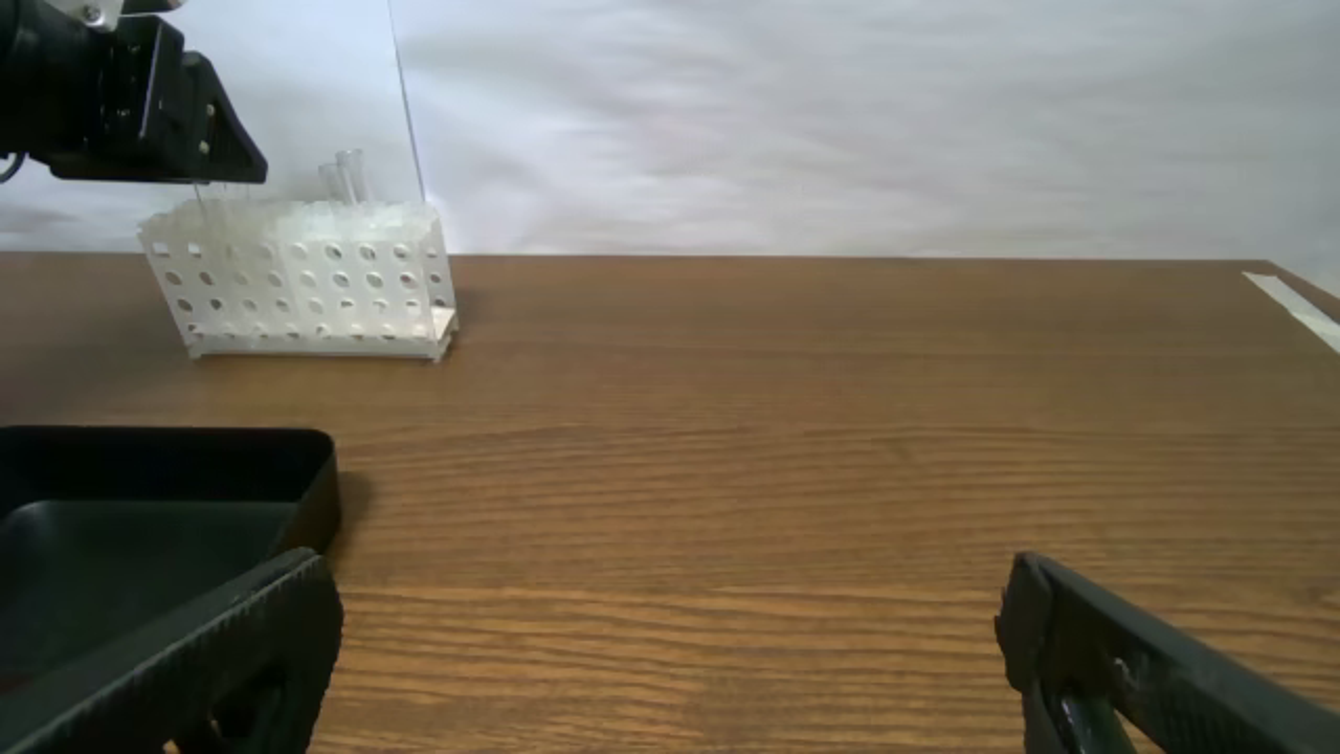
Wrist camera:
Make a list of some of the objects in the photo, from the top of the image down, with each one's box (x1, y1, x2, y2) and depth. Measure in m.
1. clear glass test tube: [337, 149, 371, 203], 0.562 m
2. white test tube rack: [140, 199, 459, 362], 0.446 m
3. black plastic bin: [0, 427, 339, 704], 0.331 m

